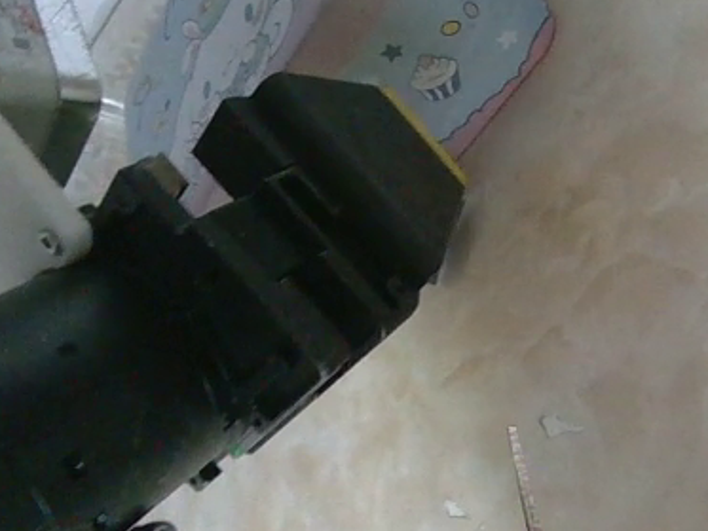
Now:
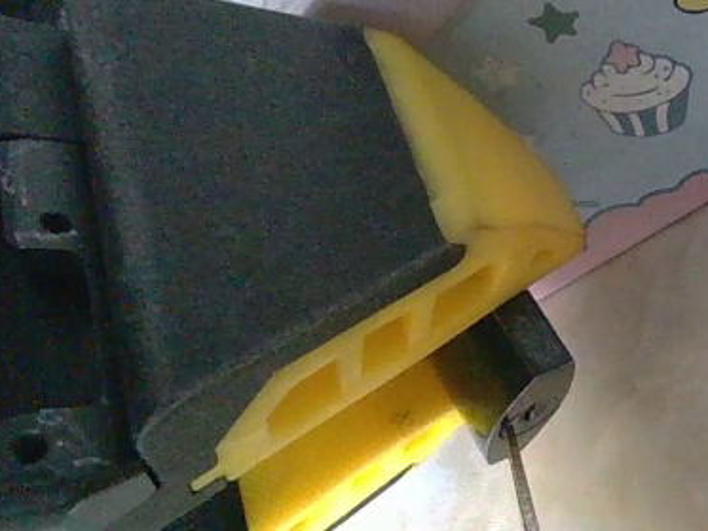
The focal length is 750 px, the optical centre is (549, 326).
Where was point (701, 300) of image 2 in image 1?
[494, 222]
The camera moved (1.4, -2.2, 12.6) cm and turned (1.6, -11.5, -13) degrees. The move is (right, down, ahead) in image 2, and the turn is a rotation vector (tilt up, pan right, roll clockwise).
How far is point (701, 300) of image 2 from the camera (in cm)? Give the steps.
Match in image 1: (494, 222)
Lens distortion: small
With the camera's turn undone = (494, 222) rotated by (-1.6, 11.5, 13) degrees = (666, 250)
Disparity in y = 250 − 300 = -50 px
Pixels from centre = 250 − 326 = -76 px
Depth = (focal length × move down − pixels from centre × move ahead) ÷ disparity = (750 × (-2.2) − (-76) × 12.6) ÷ (-50) = (-1650 − (-957.6)) ÷ (-50) = -692.4 ÷ (-50) = 13.8 cm
